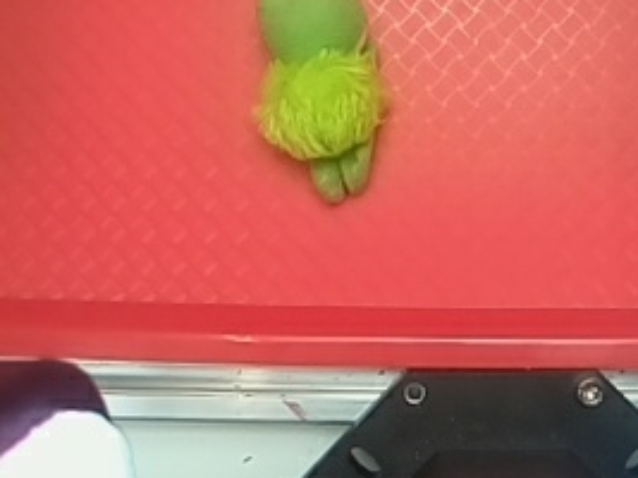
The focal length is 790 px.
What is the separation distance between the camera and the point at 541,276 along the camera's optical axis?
0.290 m

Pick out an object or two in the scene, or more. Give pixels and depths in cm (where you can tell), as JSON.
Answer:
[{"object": "green-and-yellow plush turtle", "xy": [319, 92], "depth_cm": 27.3}, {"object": "orange-red tray", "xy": [407, 326]}]

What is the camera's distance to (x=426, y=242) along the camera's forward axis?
0.294 m

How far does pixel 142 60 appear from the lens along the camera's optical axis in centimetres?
30.3

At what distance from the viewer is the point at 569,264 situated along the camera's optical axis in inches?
11.37

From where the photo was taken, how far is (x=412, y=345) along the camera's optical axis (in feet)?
0.927

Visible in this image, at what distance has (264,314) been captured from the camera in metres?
0.297

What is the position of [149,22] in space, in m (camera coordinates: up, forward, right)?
(0.082, 0.302, -0.066)

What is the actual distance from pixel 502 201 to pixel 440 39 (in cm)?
6.6

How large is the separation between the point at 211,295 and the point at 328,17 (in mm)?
111

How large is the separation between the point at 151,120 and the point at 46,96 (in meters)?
0.043

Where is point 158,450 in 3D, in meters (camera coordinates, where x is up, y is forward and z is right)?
(-0.079, 0.313, -0.060)

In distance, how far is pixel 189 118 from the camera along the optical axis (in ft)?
0.991

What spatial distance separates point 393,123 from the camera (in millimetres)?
294

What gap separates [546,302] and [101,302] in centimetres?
16.6
